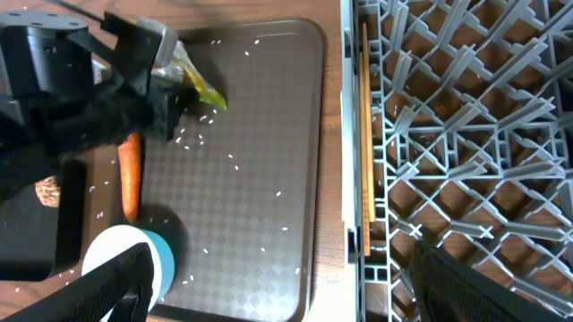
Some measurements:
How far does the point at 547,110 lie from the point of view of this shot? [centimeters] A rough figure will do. Roughly 27 cm.
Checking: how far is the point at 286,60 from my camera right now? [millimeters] Approximately 398 mm.
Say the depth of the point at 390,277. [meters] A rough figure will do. Looks like 0.31 m.
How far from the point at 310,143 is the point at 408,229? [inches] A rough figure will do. Just about 6 in.
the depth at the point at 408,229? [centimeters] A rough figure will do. 31 cm or so.
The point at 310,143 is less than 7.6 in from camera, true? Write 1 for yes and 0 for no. 0
